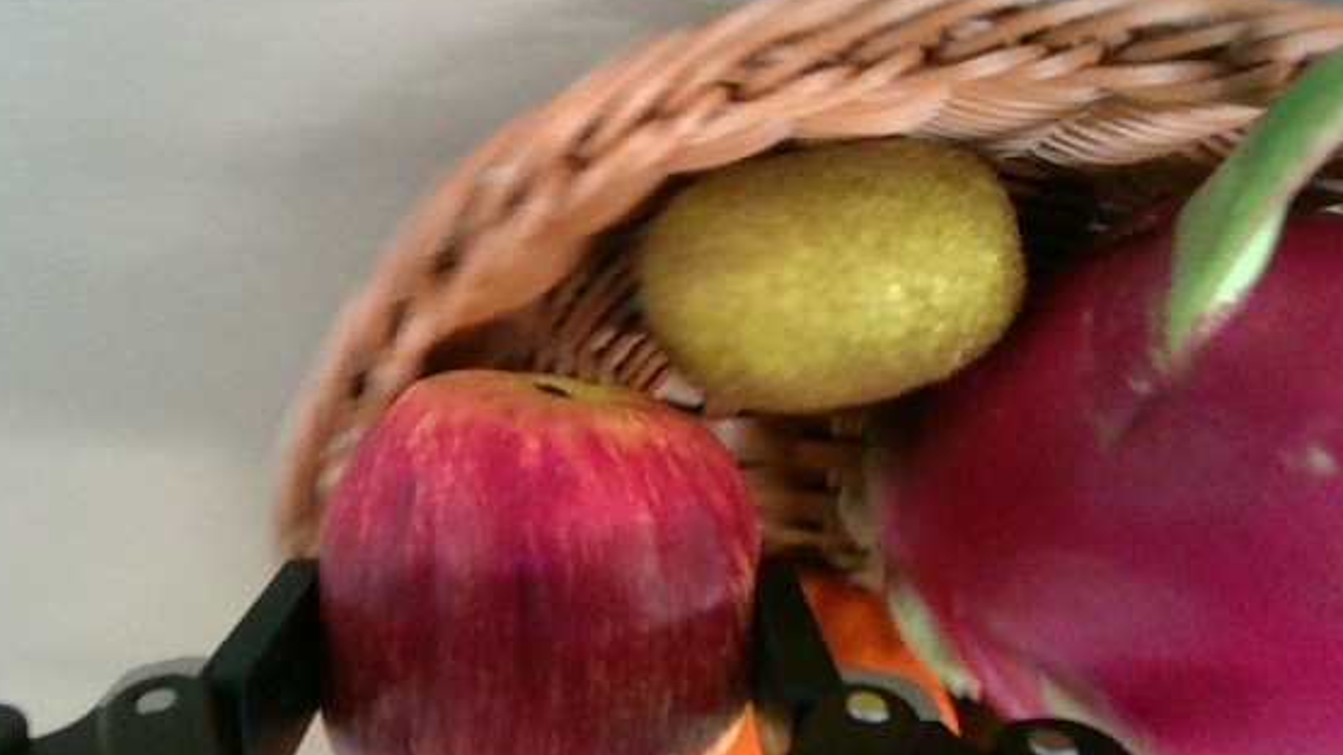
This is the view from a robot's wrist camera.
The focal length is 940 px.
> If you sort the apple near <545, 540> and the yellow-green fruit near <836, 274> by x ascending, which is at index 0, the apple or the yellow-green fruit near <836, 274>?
the apple
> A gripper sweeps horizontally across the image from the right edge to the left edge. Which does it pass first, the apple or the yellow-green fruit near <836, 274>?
the yellow-green fruit
